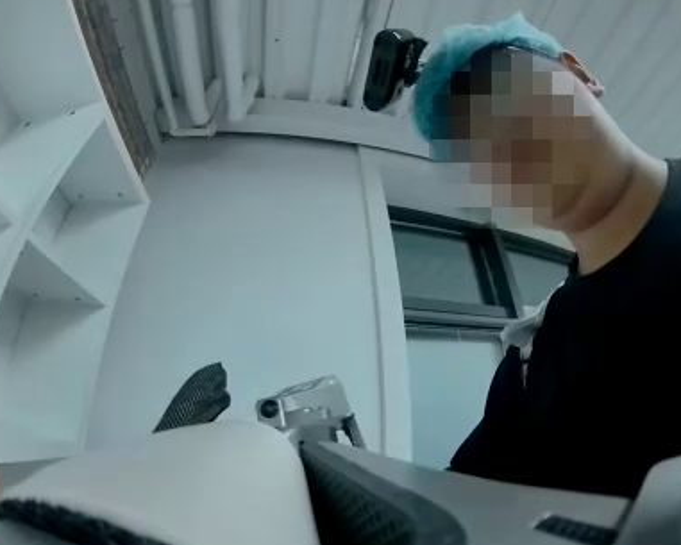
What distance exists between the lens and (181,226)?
953 mm

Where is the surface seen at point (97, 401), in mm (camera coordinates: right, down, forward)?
(-742, 382, 564)

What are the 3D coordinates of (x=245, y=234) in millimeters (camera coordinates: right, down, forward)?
(-359, -152, 1000)

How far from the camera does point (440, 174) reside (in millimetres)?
1563

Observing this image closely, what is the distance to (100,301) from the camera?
0.42m

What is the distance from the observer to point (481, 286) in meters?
1.77

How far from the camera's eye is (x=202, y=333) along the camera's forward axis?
30.35 inches

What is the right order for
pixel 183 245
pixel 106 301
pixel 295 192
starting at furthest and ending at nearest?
pixel 295 192 > pixel 183 245 > pixel 106 301

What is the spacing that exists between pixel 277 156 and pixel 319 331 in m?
0.91

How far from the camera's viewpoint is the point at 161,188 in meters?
1.03

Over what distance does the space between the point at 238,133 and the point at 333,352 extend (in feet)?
4.04

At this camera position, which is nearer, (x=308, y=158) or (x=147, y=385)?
(x=147, y=385)

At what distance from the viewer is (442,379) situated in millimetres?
1256

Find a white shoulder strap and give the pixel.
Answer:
(201,501)

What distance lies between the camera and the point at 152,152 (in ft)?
3.62

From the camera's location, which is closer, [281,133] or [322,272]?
[322,272]

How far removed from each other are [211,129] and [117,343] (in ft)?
3.18

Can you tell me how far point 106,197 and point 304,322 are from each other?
0.70 metres
